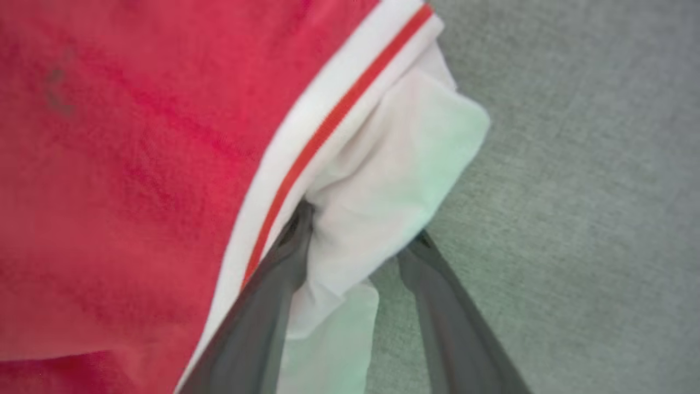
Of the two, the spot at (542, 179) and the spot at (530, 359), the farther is the spot at (530, 359).
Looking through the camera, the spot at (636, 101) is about 8.6 cm away.
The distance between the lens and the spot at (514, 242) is 9.8 cm.
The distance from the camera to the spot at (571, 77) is 8.2 cm.
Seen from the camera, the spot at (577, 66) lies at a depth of 8.1 cm.
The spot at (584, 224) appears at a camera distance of 9.7 cm.
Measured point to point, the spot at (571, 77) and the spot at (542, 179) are 3.4 cm apart.
